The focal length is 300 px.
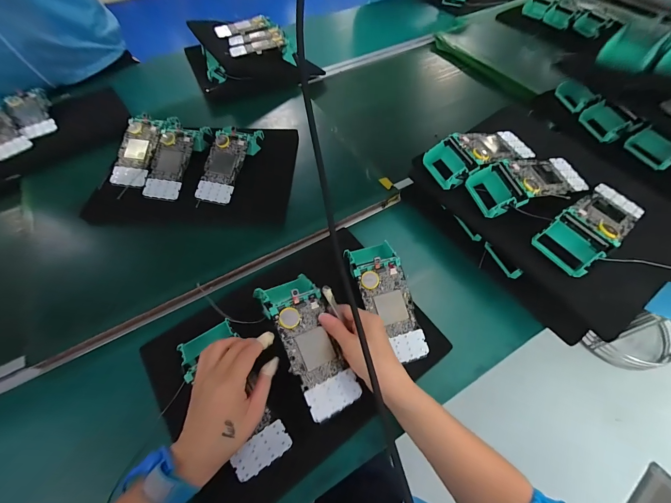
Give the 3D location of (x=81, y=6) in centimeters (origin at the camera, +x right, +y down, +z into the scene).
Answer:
(-61.6, -59.4, 73.5)

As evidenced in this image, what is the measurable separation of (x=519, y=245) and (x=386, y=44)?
0.937 metres

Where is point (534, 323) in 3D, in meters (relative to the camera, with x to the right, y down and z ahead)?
(0.287, 0.104, 0.438)

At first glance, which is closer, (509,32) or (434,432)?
(434,432)

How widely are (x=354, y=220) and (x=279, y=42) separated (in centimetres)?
52.6

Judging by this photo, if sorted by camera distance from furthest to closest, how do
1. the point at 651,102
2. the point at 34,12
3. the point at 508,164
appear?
1. the point at 34,12
2. the point at 651,102
3. the point at 508,164

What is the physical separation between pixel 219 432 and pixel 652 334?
5.329 ft

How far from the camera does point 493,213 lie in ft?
1.389

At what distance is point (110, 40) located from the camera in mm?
816

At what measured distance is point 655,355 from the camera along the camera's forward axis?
1.177m

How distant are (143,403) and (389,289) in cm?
47.1

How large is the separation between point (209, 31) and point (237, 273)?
0.723 m

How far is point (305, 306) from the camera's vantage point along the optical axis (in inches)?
14.68

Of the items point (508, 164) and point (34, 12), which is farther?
point (34, 12)

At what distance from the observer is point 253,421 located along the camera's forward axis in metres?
0.307

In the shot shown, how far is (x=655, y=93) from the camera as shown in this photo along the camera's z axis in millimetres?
485

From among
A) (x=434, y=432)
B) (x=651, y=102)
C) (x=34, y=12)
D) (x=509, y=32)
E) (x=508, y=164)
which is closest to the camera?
(x=434, y=432)

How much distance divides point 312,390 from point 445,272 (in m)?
0.287

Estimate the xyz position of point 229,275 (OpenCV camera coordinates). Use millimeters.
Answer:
(-163, 36, 466)

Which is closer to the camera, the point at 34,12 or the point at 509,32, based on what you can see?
the point at 34,12

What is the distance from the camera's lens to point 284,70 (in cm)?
78.4

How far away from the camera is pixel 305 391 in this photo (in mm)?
333

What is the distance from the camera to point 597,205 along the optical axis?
41.1 cm
